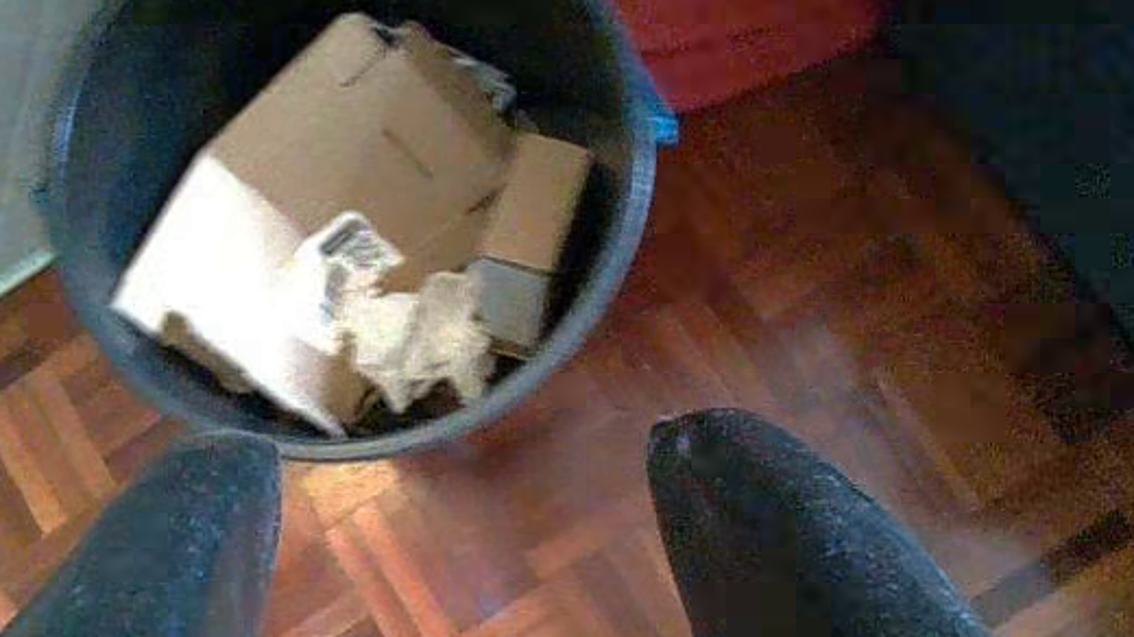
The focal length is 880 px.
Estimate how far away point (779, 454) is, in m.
0.081
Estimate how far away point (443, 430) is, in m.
0.432
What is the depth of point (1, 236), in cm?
68.2
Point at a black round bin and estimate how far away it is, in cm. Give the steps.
Position in the image: (129, 79)
Endpoints: (51, 172), (653, 172)
Apparent size = 653 − 51 = 602 px
True size ≈ 31.8 cm
Distance from the camera = focal length × true size / apparent size = 880 × 31.8 / 602 = 46.5 cm
